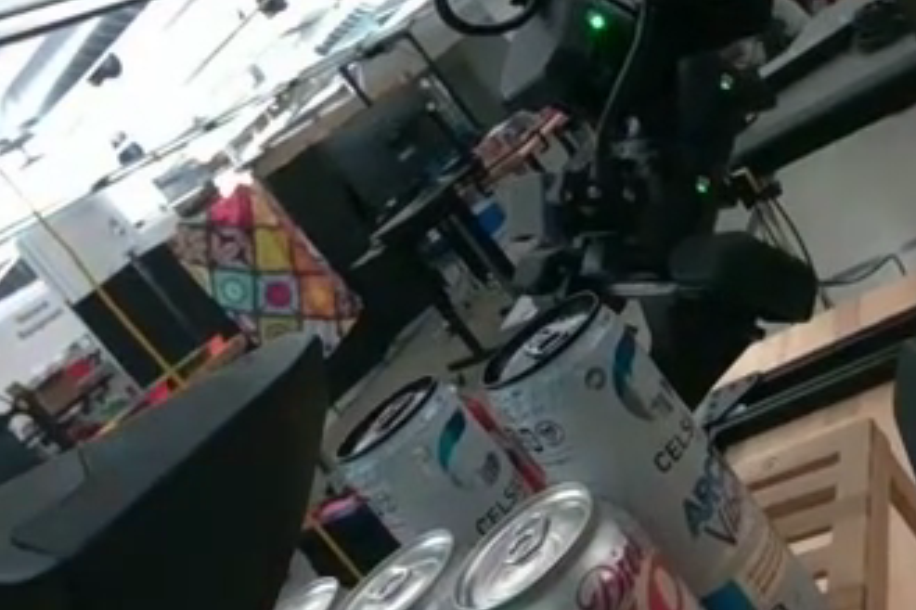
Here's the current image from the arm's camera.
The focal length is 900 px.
how far to the cans located at 552,516 from the fingertips
A: 41.3 cm
B: 19.2 cm
B: 19.2 cm
